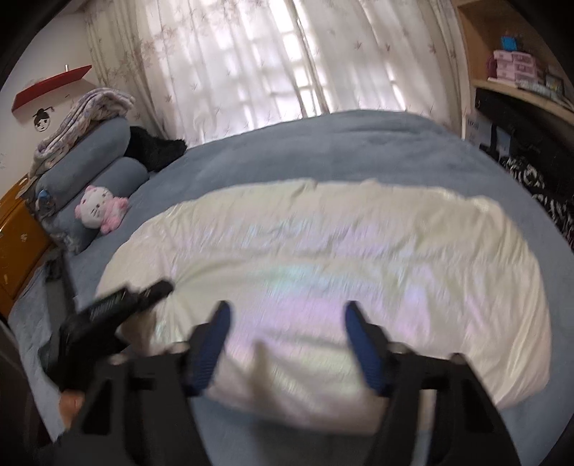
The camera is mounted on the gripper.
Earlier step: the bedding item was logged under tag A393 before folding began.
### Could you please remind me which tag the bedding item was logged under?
The bedding item was logged under tag A393.

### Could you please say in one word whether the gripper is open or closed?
Open

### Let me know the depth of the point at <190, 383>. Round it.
Seen from the camera, the point at <190, 383> lies at a depth of 6 cm.

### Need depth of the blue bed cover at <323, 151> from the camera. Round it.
The picture puts the blue bed cover at <323, 151> at a depth of 61 cm.

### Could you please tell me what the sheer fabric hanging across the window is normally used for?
Curtains are normally used to cover a window for privacy and to soften the light.

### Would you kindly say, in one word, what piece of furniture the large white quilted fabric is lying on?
Bed

